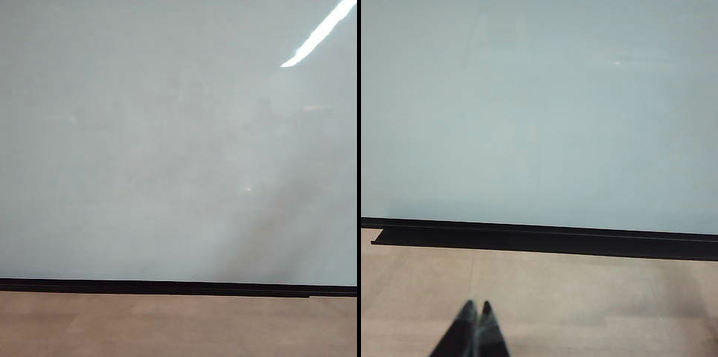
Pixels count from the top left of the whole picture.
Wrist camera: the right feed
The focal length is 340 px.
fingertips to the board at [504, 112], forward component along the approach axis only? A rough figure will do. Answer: ~41 cm.
